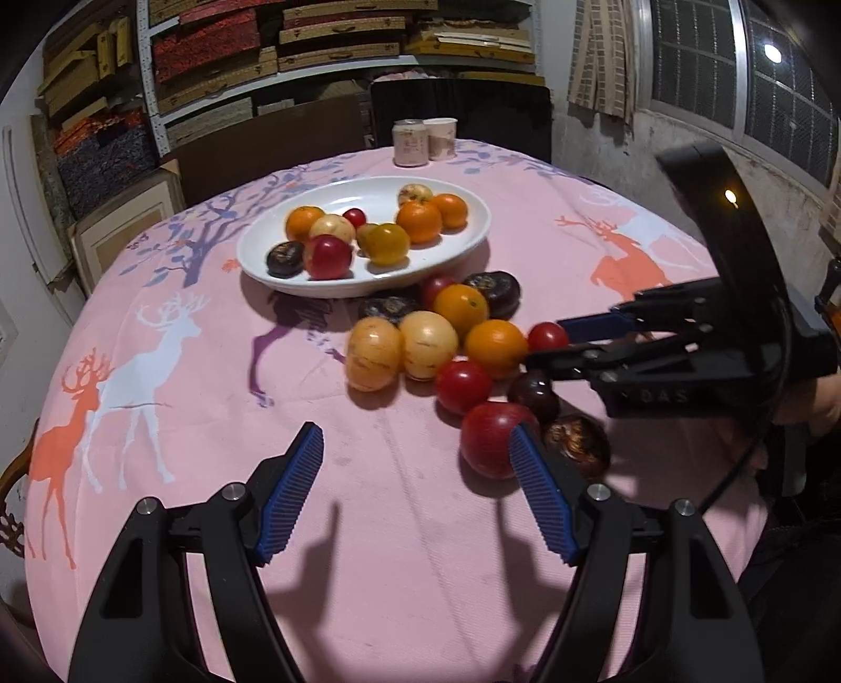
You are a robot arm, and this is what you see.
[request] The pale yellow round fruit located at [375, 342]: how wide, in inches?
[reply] roughly 1.3 in
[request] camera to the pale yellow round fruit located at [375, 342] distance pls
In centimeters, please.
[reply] roughly 17.6 cm
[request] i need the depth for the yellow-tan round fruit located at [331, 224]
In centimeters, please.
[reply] roughly 27.2 cm
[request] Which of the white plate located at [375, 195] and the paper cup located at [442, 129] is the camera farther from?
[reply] the paper cup
